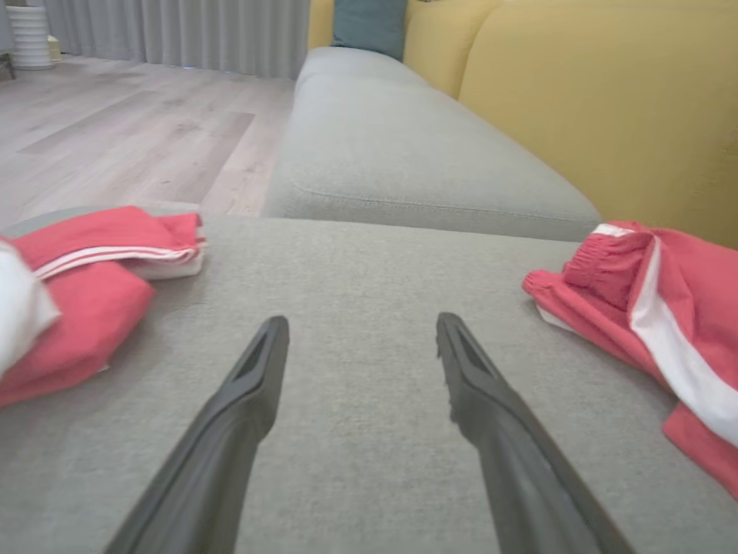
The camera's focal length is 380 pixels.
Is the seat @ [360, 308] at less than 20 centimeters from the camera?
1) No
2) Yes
1) No
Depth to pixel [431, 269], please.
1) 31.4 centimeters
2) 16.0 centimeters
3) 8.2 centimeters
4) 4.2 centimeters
1) 31.4 centimeters
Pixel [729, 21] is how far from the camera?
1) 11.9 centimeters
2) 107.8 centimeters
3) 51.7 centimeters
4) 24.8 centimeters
3) 51.7 centimeters
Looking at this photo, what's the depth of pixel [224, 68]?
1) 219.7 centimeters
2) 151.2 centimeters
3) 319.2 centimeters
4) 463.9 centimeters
3) 319.2 centimeters
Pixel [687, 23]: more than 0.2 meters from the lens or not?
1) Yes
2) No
1) Yes
